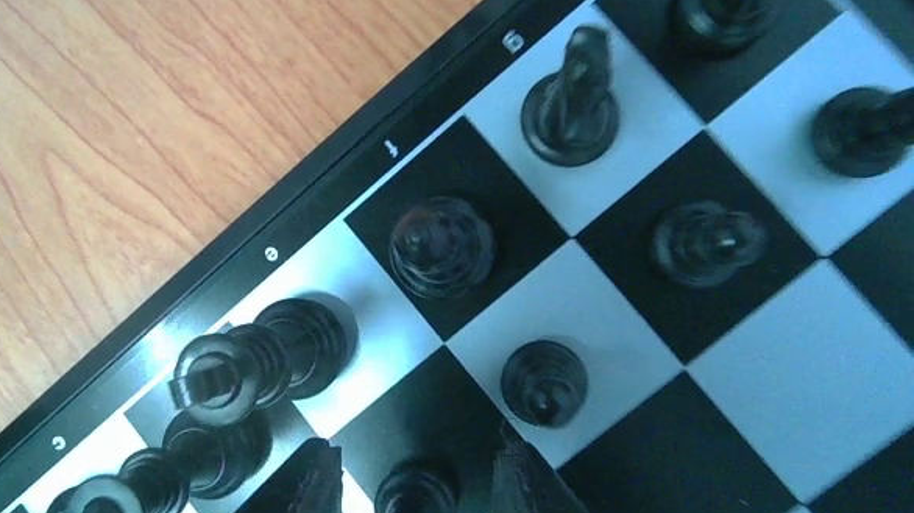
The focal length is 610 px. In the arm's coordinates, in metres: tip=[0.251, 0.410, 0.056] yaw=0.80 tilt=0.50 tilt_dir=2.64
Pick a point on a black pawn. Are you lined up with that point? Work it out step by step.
Black pawn: at (418, 510)
Where the gripper would land: (440, 438)
Gap right in the picture ≈ -0.002 m
Gap up in the picture ≈ -0.009 m
Picture right, in the arm's axes = (cos(yaw), sin(yaw)) = (cos(0.80), sin(0.80)) = (0.697, 0.717)
Picture up, in the arm's axes = (-sin(yaw), cos(yaw)) = (-0.717, 0.697)
Move = gap right × picture right + gap up × picture up = -0.002 × (0.697, 0.717) + (-0.009) × (-0.717, 0.697) = (0.005, -0.008) m
New position = tip + move = (0.251, 0.410) + (0.005, -0.008) = (0.256, 0.402) m
Distance to move = √(0.005² + (-0.008)²) = 0.009 m
Lined up (within 0.02 m)? 0.009 < 0.02, so yes
